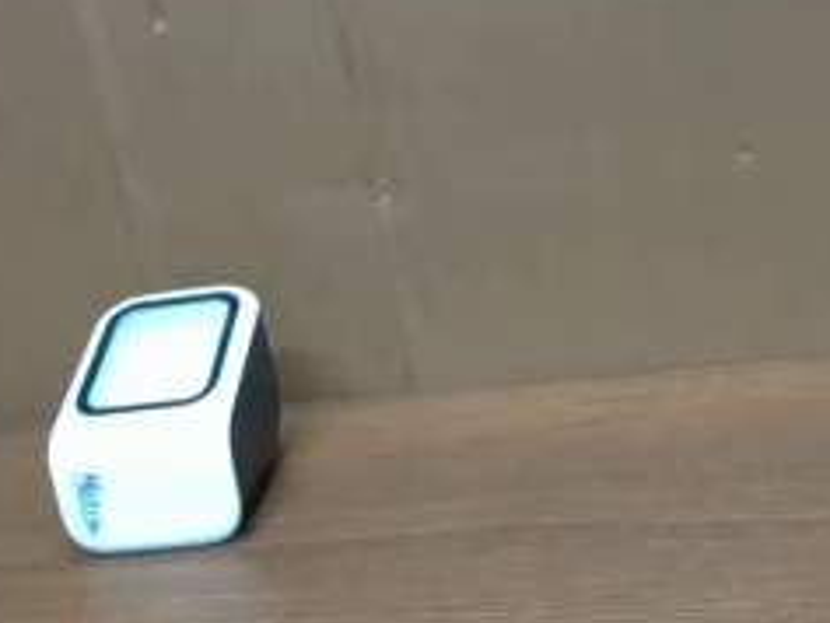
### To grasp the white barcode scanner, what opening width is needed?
roughly 4.2 inches

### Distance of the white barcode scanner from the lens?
roughly 20.6 inches

